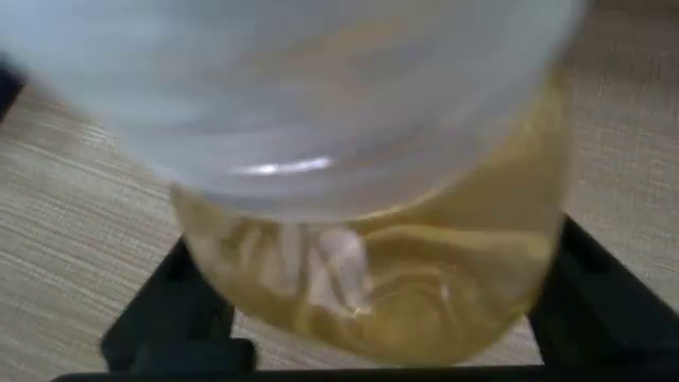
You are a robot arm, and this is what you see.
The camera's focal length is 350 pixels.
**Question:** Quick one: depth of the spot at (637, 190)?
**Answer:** 7 inches

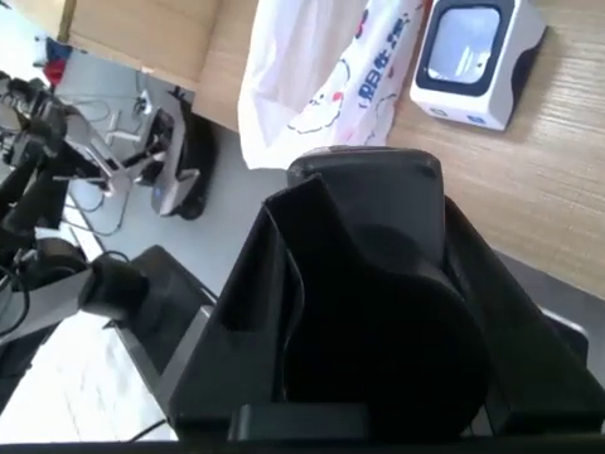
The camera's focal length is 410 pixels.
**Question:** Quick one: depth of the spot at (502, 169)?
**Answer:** 16 inches

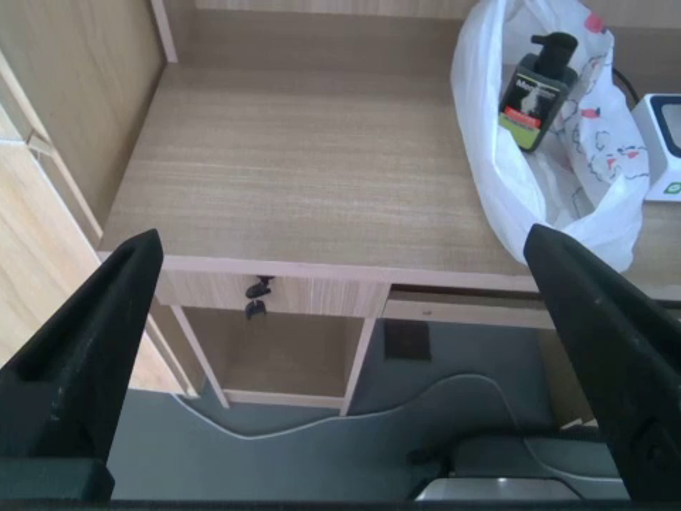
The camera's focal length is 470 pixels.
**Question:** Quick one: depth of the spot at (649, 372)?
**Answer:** 3 inches

